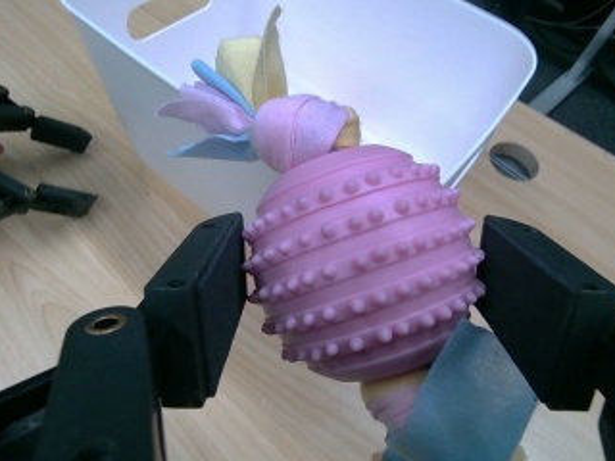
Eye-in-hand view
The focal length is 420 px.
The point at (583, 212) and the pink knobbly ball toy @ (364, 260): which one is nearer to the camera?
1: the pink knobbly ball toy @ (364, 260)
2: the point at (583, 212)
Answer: 1
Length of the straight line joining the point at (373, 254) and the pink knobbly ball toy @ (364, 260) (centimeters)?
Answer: 0.2 centimetres
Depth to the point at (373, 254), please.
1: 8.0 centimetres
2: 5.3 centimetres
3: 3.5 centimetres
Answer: 1
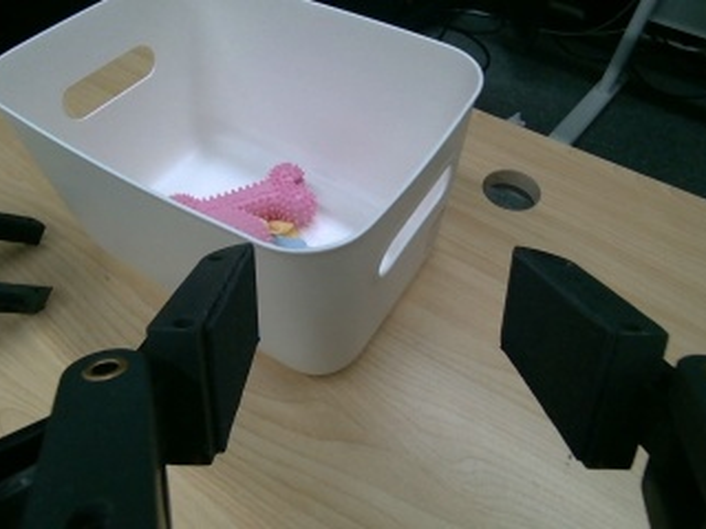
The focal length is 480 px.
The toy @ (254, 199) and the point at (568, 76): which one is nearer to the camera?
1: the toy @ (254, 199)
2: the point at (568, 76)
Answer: 1
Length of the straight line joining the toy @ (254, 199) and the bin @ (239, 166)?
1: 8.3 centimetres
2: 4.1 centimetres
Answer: 1
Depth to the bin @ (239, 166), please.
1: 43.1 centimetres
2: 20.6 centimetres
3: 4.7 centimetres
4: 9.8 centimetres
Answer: 1
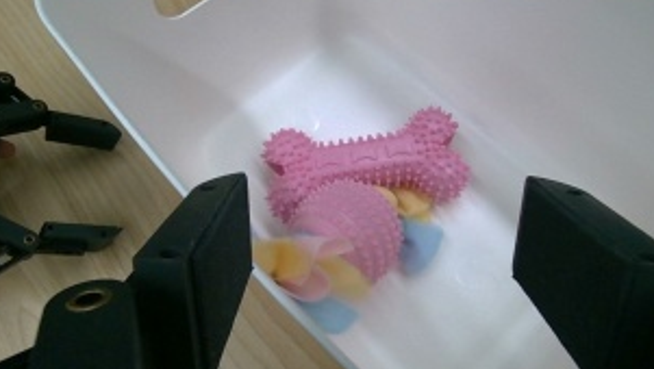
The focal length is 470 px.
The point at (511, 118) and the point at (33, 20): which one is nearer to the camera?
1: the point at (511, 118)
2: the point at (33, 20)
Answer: 1
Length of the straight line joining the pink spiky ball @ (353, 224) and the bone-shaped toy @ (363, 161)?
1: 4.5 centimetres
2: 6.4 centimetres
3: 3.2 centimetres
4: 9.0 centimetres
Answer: 1
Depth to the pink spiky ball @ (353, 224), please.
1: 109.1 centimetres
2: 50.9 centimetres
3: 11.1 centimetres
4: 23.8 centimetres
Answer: 4
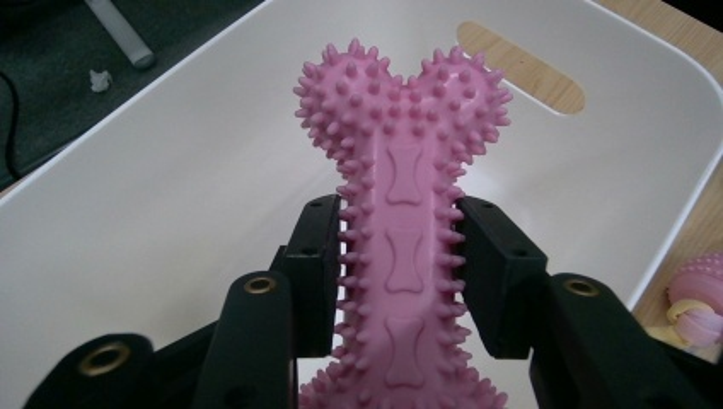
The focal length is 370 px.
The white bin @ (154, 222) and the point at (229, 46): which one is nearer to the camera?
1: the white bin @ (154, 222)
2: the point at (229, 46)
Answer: 2
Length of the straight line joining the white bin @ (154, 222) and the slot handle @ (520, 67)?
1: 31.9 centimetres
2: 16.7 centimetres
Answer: 1
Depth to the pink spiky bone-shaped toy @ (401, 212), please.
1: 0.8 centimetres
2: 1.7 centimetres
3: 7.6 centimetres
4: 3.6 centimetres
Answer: 3
